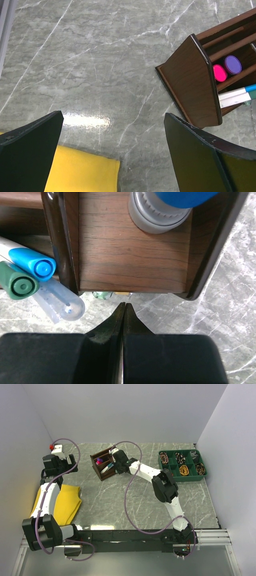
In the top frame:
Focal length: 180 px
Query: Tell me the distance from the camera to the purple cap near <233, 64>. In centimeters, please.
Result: 23.9 centimetres
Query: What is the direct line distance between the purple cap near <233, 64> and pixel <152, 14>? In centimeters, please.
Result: 22.9 centimetres
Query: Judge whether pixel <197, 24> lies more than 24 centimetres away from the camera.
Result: Yes
